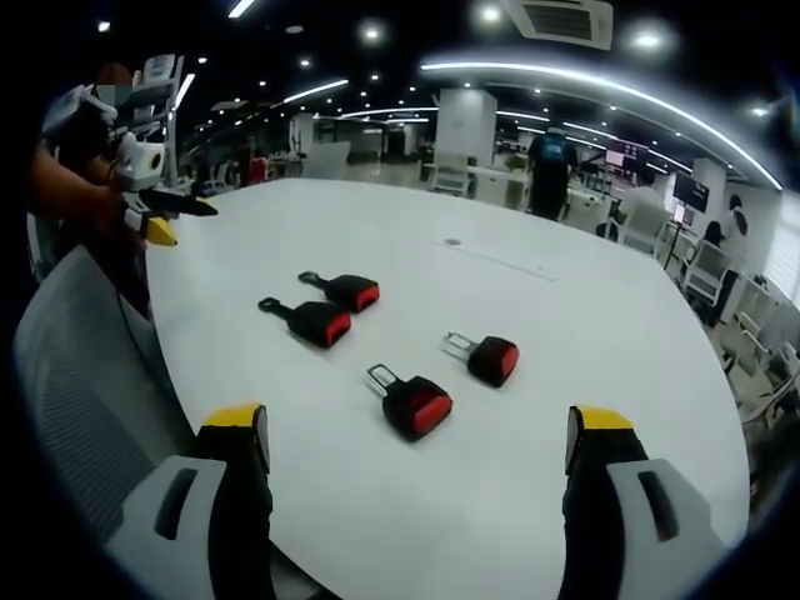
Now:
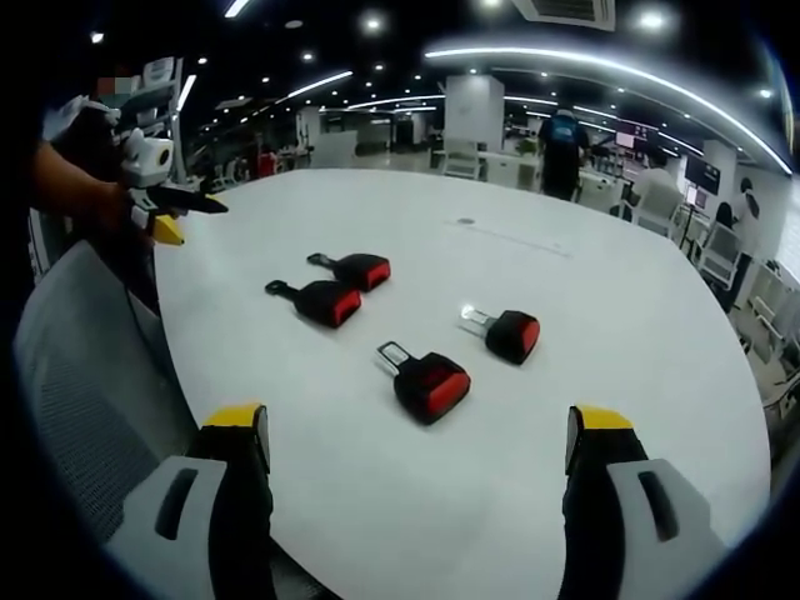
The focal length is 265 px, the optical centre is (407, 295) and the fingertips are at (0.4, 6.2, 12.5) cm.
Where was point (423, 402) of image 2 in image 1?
[409, 421]
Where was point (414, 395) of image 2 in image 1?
[401, 415]
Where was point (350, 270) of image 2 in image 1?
[341, 292]
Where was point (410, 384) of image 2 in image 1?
[397, 405]
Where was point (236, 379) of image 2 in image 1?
[231, 390]
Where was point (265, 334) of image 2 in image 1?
[259, 350]
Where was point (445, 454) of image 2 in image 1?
[428, 469]
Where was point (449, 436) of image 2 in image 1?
[432, 453]
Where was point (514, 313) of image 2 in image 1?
[495, 339]
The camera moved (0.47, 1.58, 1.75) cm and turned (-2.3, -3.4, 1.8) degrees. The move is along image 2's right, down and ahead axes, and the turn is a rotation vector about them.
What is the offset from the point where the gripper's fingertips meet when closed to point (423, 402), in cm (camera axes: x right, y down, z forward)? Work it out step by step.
Match in image 1: (409, 421)
Lens distortion: small
Corrected for the turn = (409, 421) rotated by (2.3, 3.4, -1.8) degrees = (428, 408)
Parallax in y = 408 - 402 = 6 px, too small to triangulate
Estimated depth ≈ 18.6 cm
Right of the camera ≈ 1.1 cm
Down from the camera ≈ 8.0 cm
From the fingertips = (right, down, depth) - fingertips = (1.1, 8.0, 18.6) - (0.4, 6.2, 12.5) = (0.7, 1.8, 6.1) cm
Is that point where the fingertips would close? no
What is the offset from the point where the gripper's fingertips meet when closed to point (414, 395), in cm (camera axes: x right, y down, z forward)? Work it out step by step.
Match in image 1: (401, 415)
Lens distortion: small
Corrected for the turn = (401, 415) rotated by (2.3, 3.4, -1.8) degrees = (420, 402)
Parallax in y = 402 - 395 = 7 px, too small to triangulate
Estimated depth ≈ 19.1 cm
Right of the camera ≈ 0.5 cm
Down from the camera ≈ 7.6 cm
From the fingertips = (right, down, depth) - fingertips = (0.5, 7.6, 19.1) - (0.4, 6.2, 12.5) = (0.1, 1.4, 6.6) cm
Is that point where the fingertips would close? no
